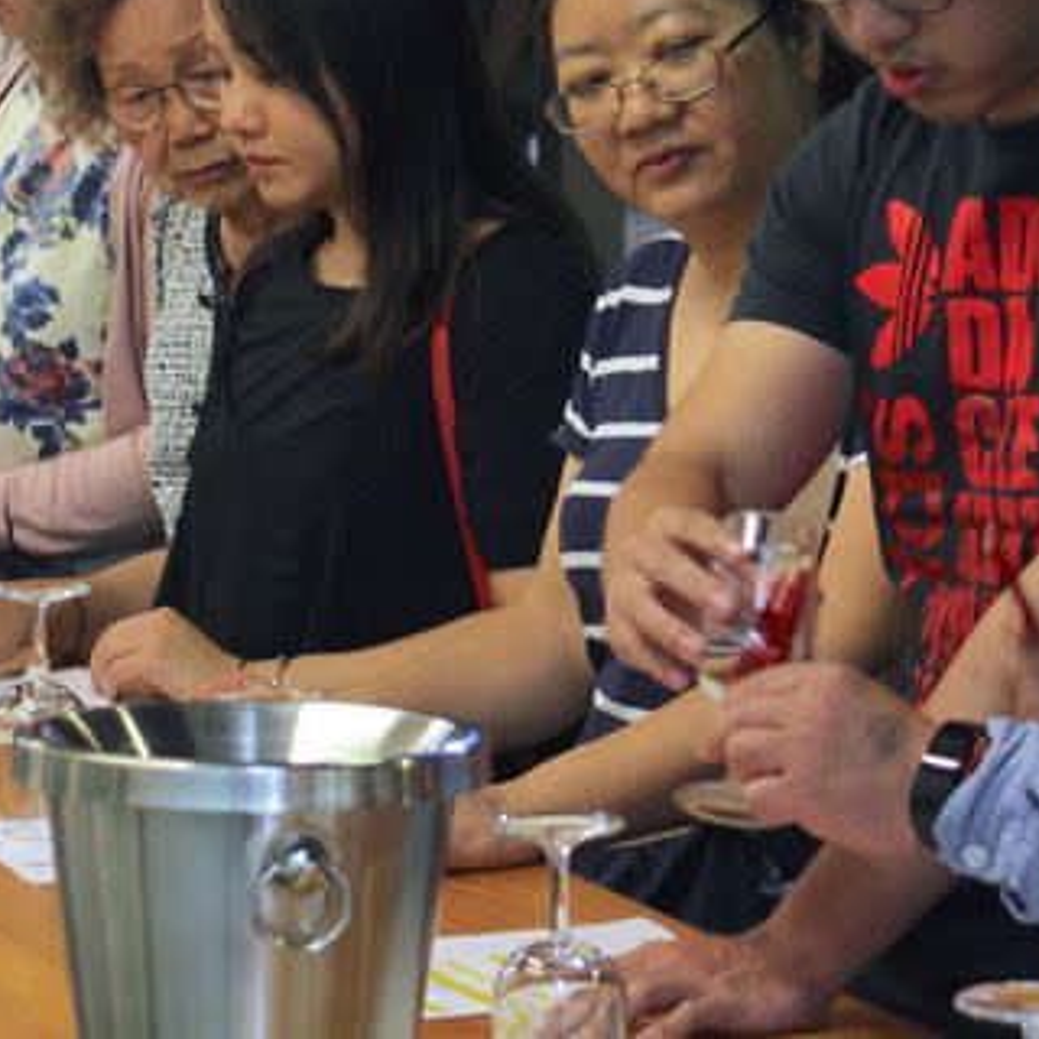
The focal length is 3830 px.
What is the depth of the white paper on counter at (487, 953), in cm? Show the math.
Edge pixels: (431, 958), (668, 935)
True size: about 15.4 cm
Size in pixels = sqrt((668 - 431)^2 + (958 - 935)^2) = 238 px
Depth = focal length * true size / size in pixels = 3830 * 15.4 / 238 = 247.8 cm
